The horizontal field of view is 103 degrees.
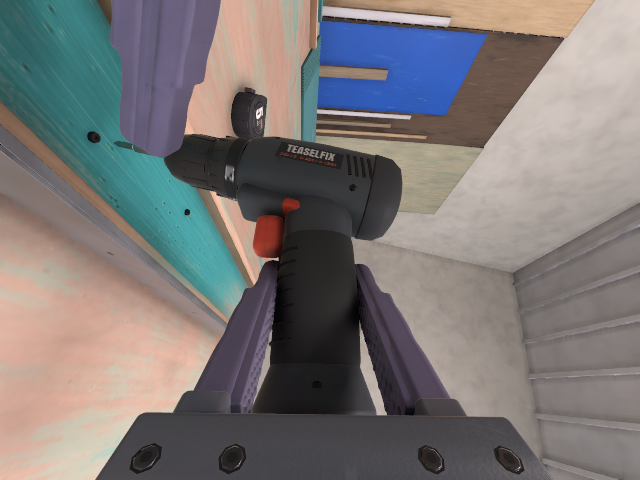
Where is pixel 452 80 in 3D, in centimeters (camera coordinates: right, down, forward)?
(68.8, -82.8, 132.5)

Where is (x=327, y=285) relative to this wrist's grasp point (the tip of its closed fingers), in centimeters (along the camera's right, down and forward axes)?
(0.6, 0.1, -3.9)

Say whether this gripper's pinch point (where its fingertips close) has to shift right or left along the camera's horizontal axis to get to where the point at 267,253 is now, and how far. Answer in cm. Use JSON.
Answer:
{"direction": "left", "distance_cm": 2.9}

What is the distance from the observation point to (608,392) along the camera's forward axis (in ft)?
5.574

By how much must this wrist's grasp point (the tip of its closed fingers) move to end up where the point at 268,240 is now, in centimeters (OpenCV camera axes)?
(-2.8, -2.2, -1.6)

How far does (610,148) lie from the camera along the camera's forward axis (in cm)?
152.0

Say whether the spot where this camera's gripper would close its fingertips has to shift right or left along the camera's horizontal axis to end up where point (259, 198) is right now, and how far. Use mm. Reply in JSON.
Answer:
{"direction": "left", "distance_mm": 35}

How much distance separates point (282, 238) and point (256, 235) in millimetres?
16

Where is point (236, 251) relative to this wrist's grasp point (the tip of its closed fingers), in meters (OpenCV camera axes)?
(-0.159, 0.000, 0.327)

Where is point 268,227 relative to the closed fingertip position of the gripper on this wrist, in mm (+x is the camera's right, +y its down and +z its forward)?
(-29, -30, -11)

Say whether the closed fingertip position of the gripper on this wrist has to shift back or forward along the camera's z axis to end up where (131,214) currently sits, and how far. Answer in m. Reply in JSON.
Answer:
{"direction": "forward", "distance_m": 0.080}

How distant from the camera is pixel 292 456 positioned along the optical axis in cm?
4.7

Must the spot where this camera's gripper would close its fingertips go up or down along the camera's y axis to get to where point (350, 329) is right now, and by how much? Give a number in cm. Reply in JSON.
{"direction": "down", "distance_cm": 2.0}

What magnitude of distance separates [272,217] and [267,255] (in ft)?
0.079

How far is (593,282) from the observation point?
1932 mm

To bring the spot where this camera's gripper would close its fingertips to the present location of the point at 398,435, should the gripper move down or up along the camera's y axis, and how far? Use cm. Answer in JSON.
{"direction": "down", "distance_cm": 1.8}

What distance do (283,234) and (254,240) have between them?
18 mm

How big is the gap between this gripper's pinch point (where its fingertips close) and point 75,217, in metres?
0.163

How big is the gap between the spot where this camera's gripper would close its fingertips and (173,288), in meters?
0.200

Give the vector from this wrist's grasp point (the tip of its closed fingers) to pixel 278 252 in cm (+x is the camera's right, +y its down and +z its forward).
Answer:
(-2.3, -1.5, -1.3)
